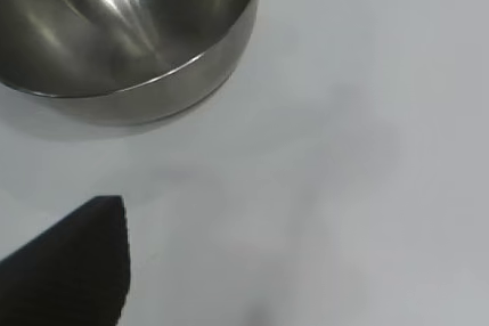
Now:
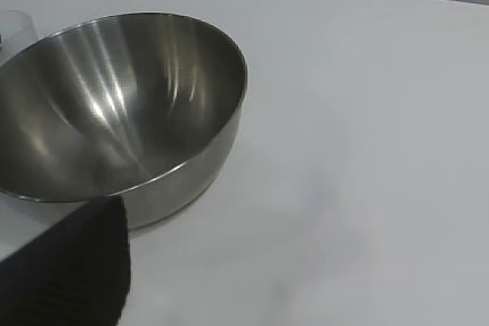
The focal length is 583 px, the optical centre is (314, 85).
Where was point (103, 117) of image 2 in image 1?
[113, 6]
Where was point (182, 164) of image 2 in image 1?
[199, 56]
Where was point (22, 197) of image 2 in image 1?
[35, 93]
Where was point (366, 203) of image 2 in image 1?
[394, 91]
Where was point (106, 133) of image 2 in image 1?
[119, 22]
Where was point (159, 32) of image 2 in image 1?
out of view
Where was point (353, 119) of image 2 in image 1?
[380, 1]
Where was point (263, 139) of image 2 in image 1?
[284, 26]
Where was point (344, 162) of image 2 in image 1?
[370, 48]
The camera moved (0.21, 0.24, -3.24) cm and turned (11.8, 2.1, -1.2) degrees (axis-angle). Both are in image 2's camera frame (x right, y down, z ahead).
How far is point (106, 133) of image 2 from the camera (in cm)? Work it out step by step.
Match in image 1: (119, 22)
Lens distortion: small
Without the rotation = (119, 22) rotated by (-11.8, -2.1, 1.2) degrees = (95, 138)
Disparity in x = 95 − 106 = -11 px
Pixels from centre = 95 − 314 = -219 px
Depth = (focal length × move right − pixels from centre × move ahead) / disparity = (583 × 0.21 − (-219) × (-3.24)) / (-11) = (122.43 − 709.56) / (-11) = -587.13 / (-11) = 53.4 cm
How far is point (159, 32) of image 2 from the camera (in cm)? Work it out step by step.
Match in image 1: out of view, so can't triangulate
Depth ≈ 53.0 cm
